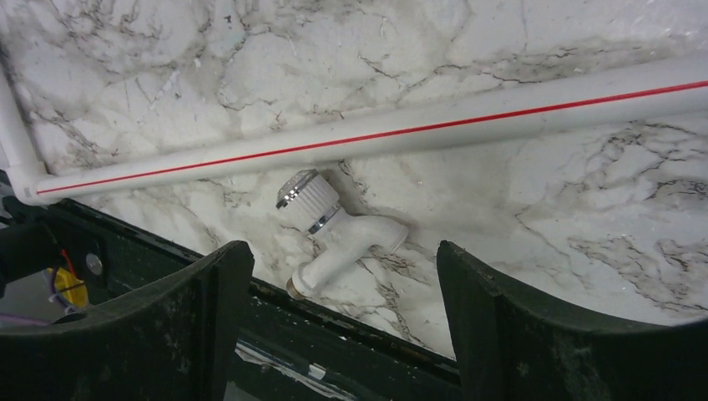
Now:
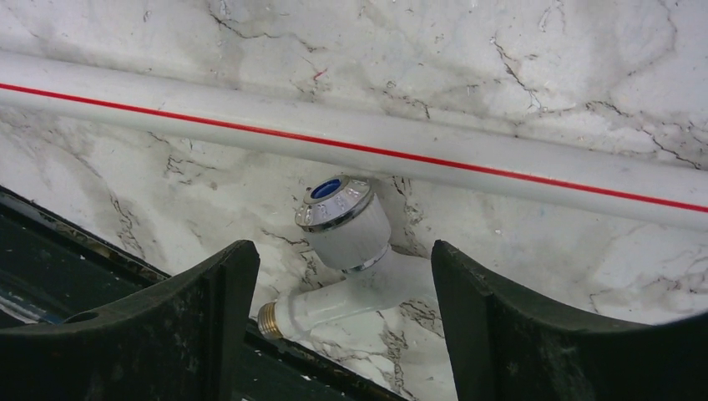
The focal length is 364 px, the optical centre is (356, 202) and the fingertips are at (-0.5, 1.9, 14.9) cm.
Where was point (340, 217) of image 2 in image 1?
[291, 194]
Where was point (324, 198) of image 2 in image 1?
[284, 186]
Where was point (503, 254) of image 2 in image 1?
[431, 199]
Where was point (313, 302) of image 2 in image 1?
[312, 265]
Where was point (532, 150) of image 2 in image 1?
[406, 113]
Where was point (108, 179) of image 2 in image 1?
[200, 216]
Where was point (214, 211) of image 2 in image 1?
[253, 221]
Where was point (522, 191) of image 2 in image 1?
[415, 143]
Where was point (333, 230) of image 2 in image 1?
[289, 203]
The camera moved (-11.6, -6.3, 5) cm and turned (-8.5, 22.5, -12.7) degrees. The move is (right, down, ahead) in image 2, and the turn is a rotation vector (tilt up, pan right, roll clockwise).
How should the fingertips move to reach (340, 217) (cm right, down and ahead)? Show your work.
Match in image 1: (291, 194)
Lens distortion: small
Without the rotation = (291, 194) rotated by (8.5, -22.5, 12.7) degrees = (132, 98)
Disparity in x = 132 - 340 = -208 px
Pixels from centre = 132 - 356 = -224 px
Depth = (focal length * move right - pixels from centre * move ahead) / disparity = (364 * (-11.6) - (-224) * 5) / (-208) = (-4222.4 - (-1120)) / (-208) = -3102.4 / (-208) = 14.9 cm
Right of the camera = (x - centre x) * depth / focal length = (340 - 356) * 14.9 / 364 = -0.7 cm
Down from the camera = (y - centre y) * depth / focal length = (217 - 202) * 14.9 / 364 = 0.6 cm
From the fingertips = (right, down, depth) - fingertips = (-0.7, 0.6, 14.9) - (-0.5, 1.9, 14.9) = (-0.2, -1.3, 0.0) cm
Between the fingers? maybe
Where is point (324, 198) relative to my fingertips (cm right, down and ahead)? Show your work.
Match in image 1: (284, 186)
Lens distortion: small
Without the rotation = (284, 186) rotated by (8.5, -22.5, 12.7) degrees = (124, 86)
Disparity in x = 124 - 324 = -200 px
Pixels from centre = 124 - 356 = -232 px
Depth = (focal length * move right - pixels from centre * move ahead) / disparity = (364 * (-11.6) - (-232) * 5) / (-200) = (-4222.4 - (-1160)) / (-200) = -3062.4 / (-200) = 15.3 cm
Right of the camera = (x - centre x) * depth / focal length = (324 - 356) * 15.3 / 364 = -1.3 cm
Down from the camera = (y - centre y) * depth / focal length = (198 - 202) * 15.3 / 364 = -0.2 cm
From the fingertips = (right, down, depth) - fingertips = (-1.3, -0.2, 15.3) - (-0.5, 1.9, 14.9) = (-0.8, -2.1, 0.4) cm
Between the fingers? no
